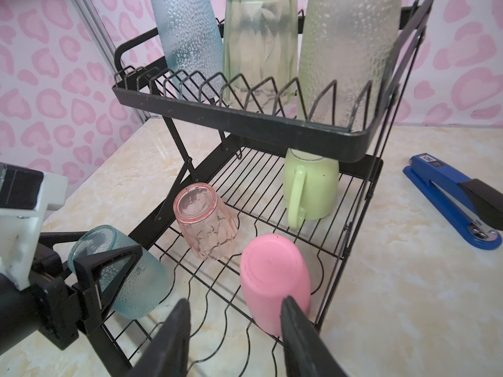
Measured from the gripper's fingertips, which is farther: the green cup at pixel column 311, row 172 or the solid pink cup at pixel column 273, row 272?
=> the green cup
To reach the translucent blue cup at pixel column 144, row 291, which way would the green cup at pixel column 311, row 172 need to slide across the image, right or left?
=> left
Thinking about the translucent blue cup at pixel column 144, row 291, would the solid pink cup at pixel column 273, row 272 need to go farther away from the camera or closer to the camera to end up in the same spot?
=> farther
With the translucent blue cup at pixel column 144, row 291 as the reference, is the green cup at pixel column 311, row 172 down or up on screen?
=> up
